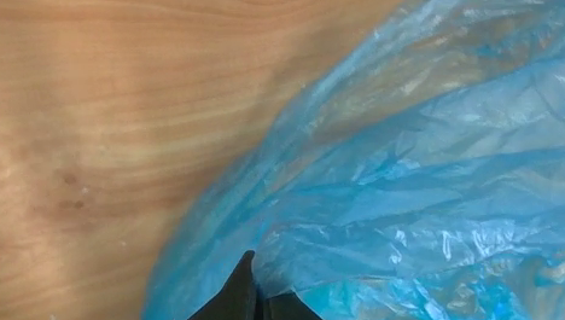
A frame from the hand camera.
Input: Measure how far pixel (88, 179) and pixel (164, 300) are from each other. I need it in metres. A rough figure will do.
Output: 0.06
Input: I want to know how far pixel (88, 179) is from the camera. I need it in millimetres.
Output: 218
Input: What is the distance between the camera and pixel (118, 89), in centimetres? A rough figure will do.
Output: 22
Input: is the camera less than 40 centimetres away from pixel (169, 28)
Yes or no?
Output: Yes
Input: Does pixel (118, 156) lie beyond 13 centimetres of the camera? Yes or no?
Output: Yes
